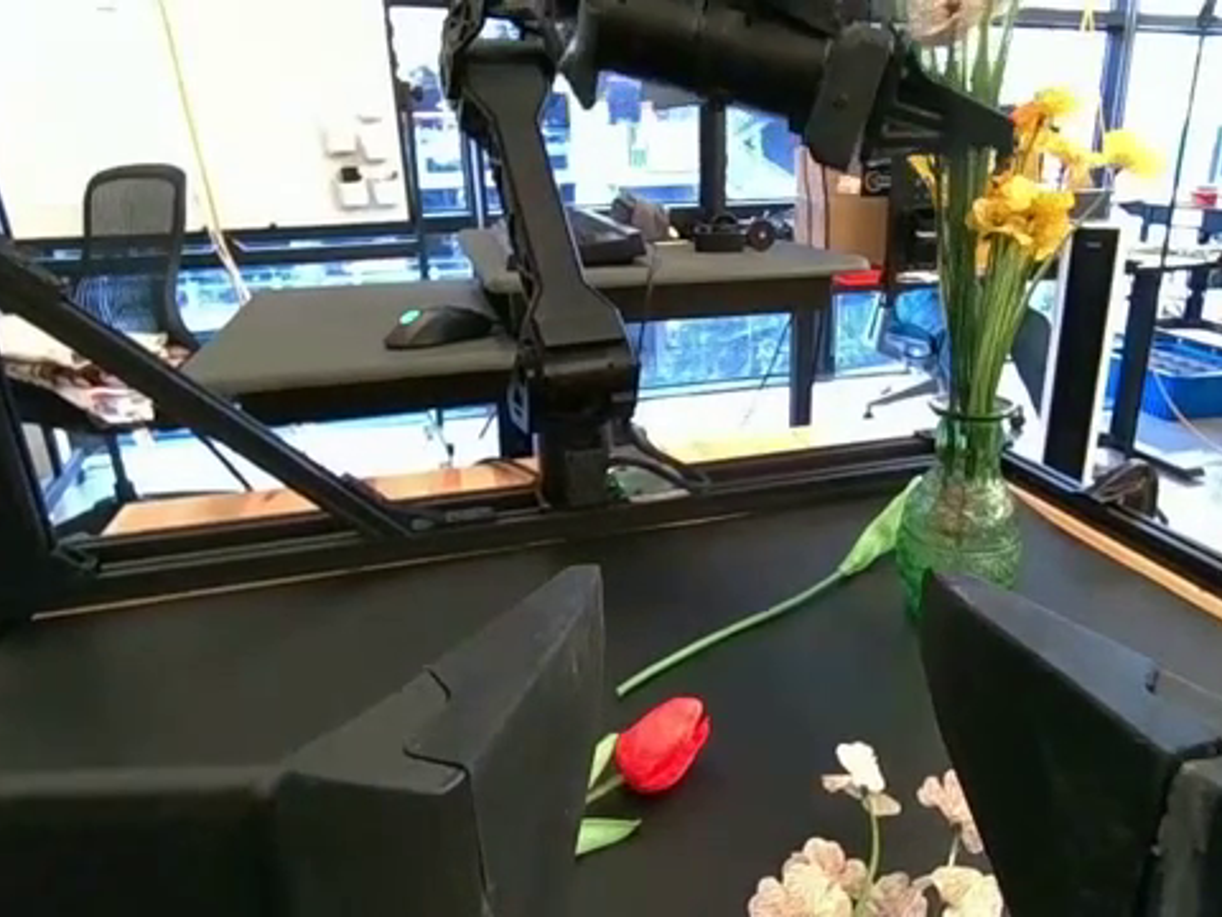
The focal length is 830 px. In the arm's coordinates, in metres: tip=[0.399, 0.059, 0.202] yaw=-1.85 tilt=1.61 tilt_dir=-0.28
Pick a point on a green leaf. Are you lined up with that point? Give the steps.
Green leaf: at (604, 831)
Spot straight below the gripper: below the image
Gap right in the image ≈ -0.059 m
Gap up in the image ≈ 0.178 m
Image right, in the arm's axes = (cos(yaw), sin(yaw)) = (cos(-1.85), sin(-1.85)) = (-0.276, -0.961)
Image up, in the arm's axes = (-sin(yaw), cos(yaw)) = (0.961, -0.276)
Move = gap right × image right + gap up × image up = -0.059 × (-0.276, -0.961) + 0.178 × (0.961, -0.276) = (0.187, 0.008) m
New position = tip + move = (0.399, 0.059) + (0.187, 0.008) = (0.586, 0.067) m
Distance to move = √(0.187² + 0.008²) = 0.187 m
Lined up (within 0.02 m)? 0.187 ≥ 0.02, so no
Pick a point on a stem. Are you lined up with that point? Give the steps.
Stem: at (793, 602)
Spot straight below the gripper: below the image
Gap right in the image ≈ 0.036 m
Gap up in the image ≈ 0.363 m
Image right, in the arm's axes = (cos(yaw), sin(yaw)) = (cos(-1.85), sin(-1.85)) = (-0.276, -0.961)
Image up, in the arm's axes = (-sin(yaw), cos(yaw)) = (0.961, -0.276)
Move = gap right × image right + gap up × image up = 0.036 × (-0.276, -0.961) + 0.363 × (0.961, -0.276) = (0.339, -0.135) m
New position = tip + move = (0.399, 0.059) + (0.339, -0.135) = (0.738, -0.076) m
Distance to move = √(0.339² + (-0.135)²) = 0.365 m
Lined up (within 0.02 m)? 0.365 ≥ 0.02, so no
